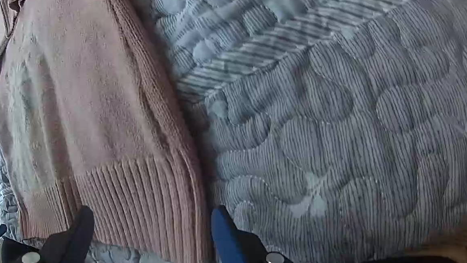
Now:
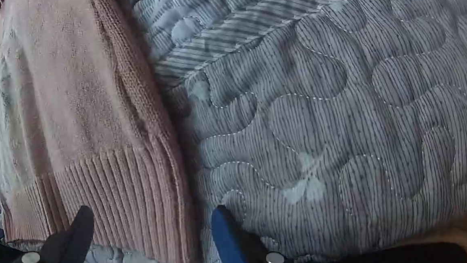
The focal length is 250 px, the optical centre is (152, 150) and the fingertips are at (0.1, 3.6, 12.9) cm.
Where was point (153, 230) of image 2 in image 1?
[170, 235]
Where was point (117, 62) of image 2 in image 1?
[141, 78]
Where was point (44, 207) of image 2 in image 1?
[64, 208]
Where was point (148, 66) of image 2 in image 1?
[170, 83]
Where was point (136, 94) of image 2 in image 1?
[159, 110]
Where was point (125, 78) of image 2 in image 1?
[149, 94]
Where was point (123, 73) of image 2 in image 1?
[147, 89]
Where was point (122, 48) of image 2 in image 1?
[146, 65]
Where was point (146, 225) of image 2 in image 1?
[164, 229]
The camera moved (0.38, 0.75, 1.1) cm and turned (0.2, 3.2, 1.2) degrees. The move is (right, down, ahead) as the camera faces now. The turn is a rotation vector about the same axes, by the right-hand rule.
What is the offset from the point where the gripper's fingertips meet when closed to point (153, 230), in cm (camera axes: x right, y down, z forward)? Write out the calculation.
In image 1: (170, 235)
Lens distortion: small
Corrected for the turn = (170, 235) rotated by (-0.2, -3.2, -1.2) degrees = (158, 235)
Shift in x = 158 - 153 = 5 px, too small to triangulate
Estimated depth ≈ 15.7 cm
Right of the camera ≈ 0.1 cm
Down from the camera ≈ 5.2 cm
Offset = (right, down, depth) - fingertips = (0.1, 5.2, 15.7) - (0.1, 3.6, 12.9) = (0.0, 1.6, 2.8) cm
Is that point where the fingertips would close? no
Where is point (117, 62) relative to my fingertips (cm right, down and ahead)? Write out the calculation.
In image 1: (141, 78)
Lens distortion: too large to triangulate
Estimated depth ≈ 13.9 cm
Right of the camera ≈ -2.0 cm
Down from the camera ≈ -5.2 cm
Offset = (right, down, depth) - fingertips = (-2.0, -5.2, 13.9) - (0.1, 3.6, 12.9) = (-2.1, -8.8, 1.0) cm
Is that point where the fingertips would close? no
